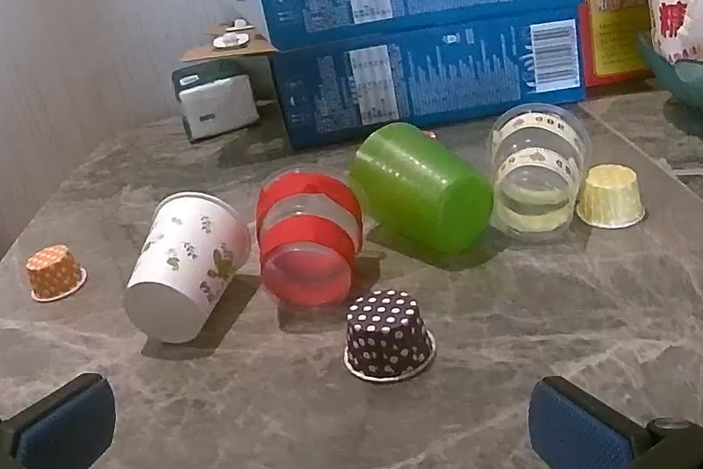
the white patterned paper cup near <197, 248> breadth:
0.06 m
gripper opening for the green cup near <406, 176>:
0.06 m
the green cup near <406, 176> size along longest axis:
0.10 m
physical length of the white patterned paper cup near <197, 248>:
0.10 m
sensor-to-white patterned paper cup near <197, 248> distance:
0.40 m
